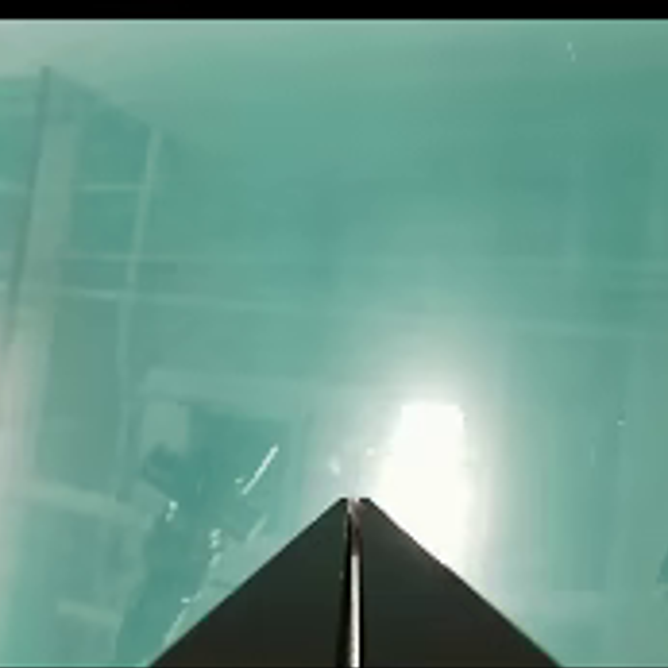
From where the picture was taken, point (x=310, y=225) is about 454mm away.
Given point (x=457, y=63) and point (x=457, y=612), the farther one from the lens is point (x=457, y=63).
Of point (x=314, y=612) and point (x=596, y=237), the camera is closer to point (x=314, y=612).
